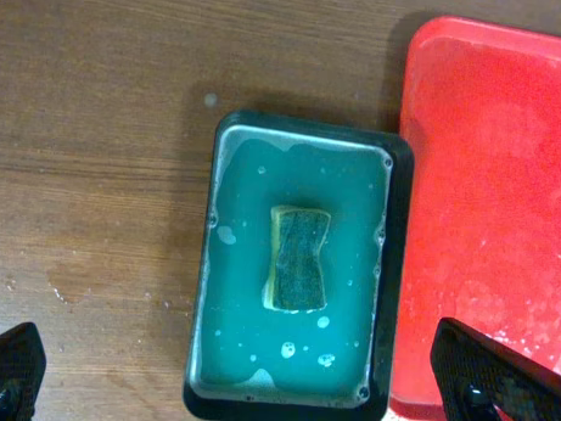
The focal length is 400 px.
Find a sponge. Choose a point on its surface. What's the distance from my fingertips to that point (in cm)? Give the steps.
Where the fingertips would meet: at (238, 342), depth ≈ 9.5 cm
Sponge: at (295, 293), depth ≈ 36.6 cm
Ahead = object depth − fingertip depth = 36.6 − 9.5 = 27.1 cm
Right of the fingertips ≈ 5.0 cm
Down from the fingertips ≈ 5.1 cm
Straight-line distance = √(ahead² + right² + down²) = √(27.1² + 5.0² + 5.1²) = 28.0 cm
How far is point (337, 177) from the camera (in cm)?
39.1
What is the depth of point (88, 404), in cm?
35.9
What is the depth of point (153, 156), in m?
0.377
